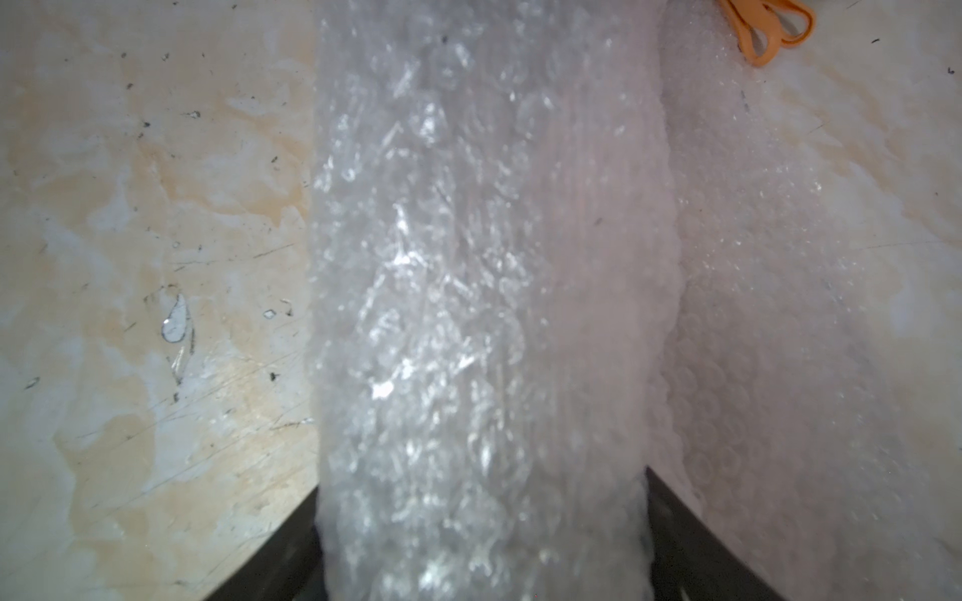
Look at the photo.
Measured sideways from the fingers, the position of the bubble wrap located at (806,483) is 13cm right.
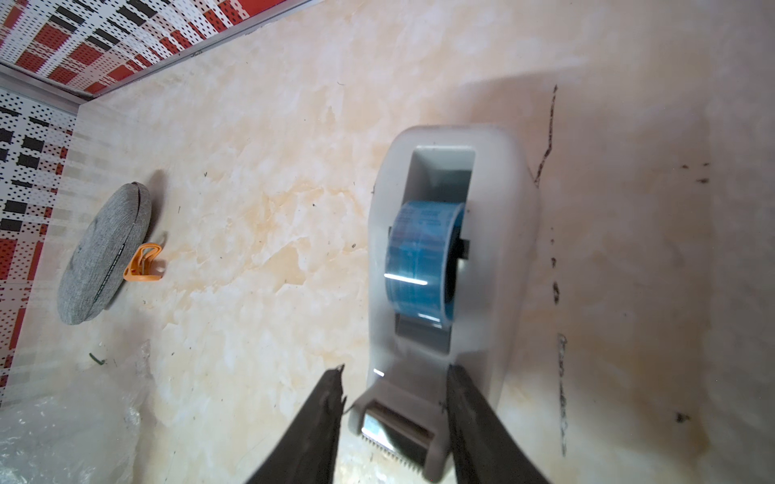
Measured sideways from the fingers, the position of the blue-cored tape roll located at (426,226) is 1cm right.
